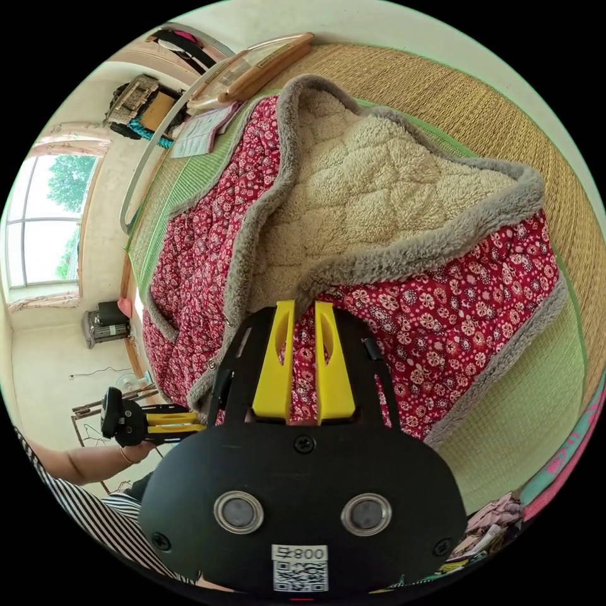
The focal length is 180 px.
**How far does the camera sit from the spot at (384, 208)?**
13.8 cm.

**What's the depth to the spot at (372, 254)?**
The camera is 13.7 cm from the spot at (372, 254).

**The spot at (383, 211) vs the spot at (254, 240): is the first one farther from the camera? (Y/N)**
N

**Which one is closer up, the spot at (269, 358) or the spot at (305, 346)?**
The spot at (269, 358).

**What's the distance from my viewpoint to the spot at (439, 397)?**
Roughly 12.4 cm.

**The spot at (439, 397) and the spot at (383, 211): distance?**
That's roughly 17.7 cm.

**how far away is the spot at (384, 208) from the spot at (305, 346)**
That's roughly 15.4 cm.

